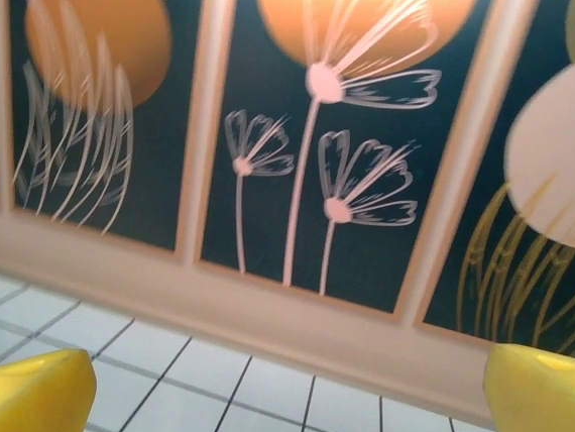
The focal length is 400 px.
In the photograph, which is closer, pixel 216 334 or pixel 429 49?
pixel 429 49

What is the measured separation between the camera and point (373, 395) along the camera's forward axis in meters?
0.577

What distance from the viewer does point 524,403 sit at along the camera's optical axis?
8.0 centimetres

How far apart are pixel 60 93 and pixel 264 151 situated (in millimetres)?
336

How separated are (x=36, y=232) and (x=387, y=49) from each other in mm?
639

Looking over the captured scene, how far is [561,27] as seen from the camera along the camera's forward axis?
0.454m

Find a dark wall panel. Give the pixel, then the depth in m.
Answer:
(361,126), 0.528 m

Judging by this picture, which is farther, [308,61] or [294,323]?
[294,323]

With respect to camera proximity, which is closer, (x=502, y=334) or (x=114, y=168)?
(x=502, y=334)

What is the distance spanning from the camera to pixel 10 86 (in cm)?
61.8

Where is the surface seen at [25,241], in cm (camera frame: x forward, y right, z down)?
(69.6, -46.7, 4.6)

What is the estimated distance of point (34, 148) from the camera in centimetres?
64.1

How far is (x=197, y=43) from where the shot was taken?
0.542m

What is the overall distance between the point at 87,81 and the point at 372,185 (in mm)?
448

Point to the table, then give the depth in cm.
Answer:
(210,399), 51.1 cm

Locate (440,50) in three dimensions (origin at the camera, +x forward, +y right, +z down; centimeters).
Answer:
(48.4, 18.5, -19.9)

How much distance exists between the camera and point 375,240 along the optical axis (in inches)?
22.25

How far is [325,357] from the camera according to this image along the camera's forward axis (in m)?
0.627

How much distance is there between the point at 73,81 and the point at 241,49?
27.1cm
